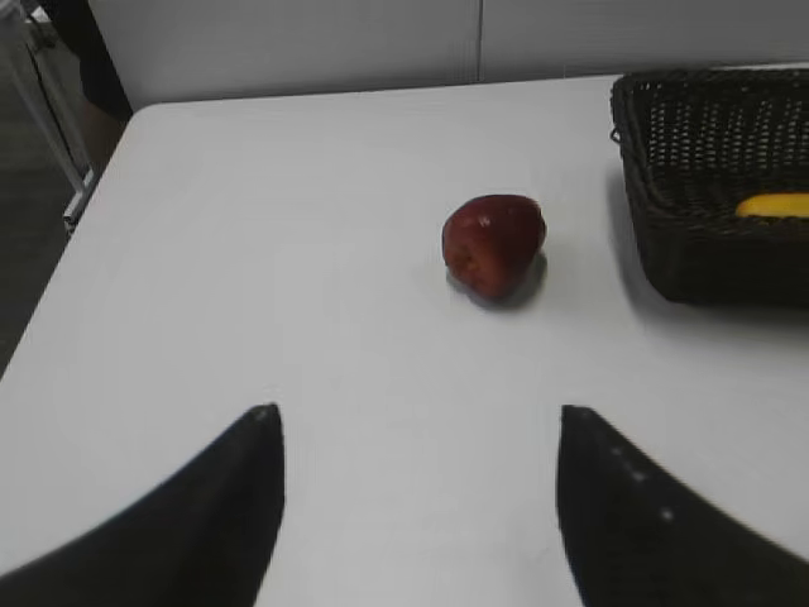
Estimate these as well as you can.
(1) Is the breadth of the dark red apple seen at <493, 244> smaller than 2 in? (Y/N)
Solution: N
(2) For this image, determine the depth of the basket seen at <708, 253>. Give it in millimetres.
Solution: 405 mm
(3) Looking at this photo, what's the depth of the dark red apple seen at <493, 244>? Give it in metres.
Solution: 0.426 m
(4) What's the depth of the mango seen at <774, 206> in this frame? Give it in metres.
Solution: 0.460 m
